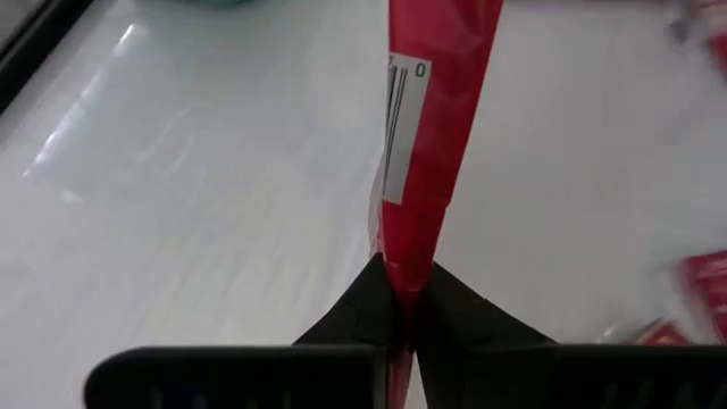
At what distance from the camera does the spot at (156, 160) appear?
(a) 13 centimeters
(b) 26 centimeters
b
Estimate the distance between the camera and the spot at (317, 274).
(a) 22 centimeters
(b) 40 centimeters
a
I want to know how far the spot at (41, 194) is from the spot at (462, 174).
(a) 6 centimeters
(b) 29 centimeters
(c) 10 centimeters
(d) 17 centimeters
b
How far is the spot at (366, 207) from me, looking through this camera?
(a) 16 centimeters
(b) 24 centimeters
b
What depth does the camera see the spot at (441, 280) at?
(a) 8 centimeters
(b) 16 centimeters
a
Figure out the depth difference between the spot at (41, 194) and the closer spot at (616, 317)
(a) 3 centimeters
(b) 10 centimeters
(c) 18 centimeters
(d) 5 centimeters
d
what depth is the spot at (462, 174) at
(a) 24 centimeters
(b) 35 centimeters
a
